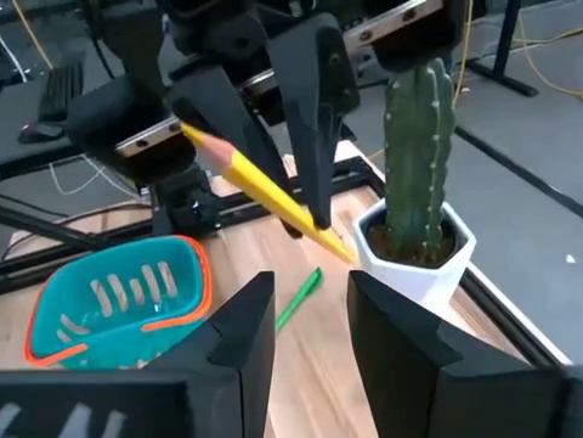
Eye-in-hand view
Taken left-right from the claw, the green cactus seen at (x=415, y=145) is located 120 millimetres to the right.
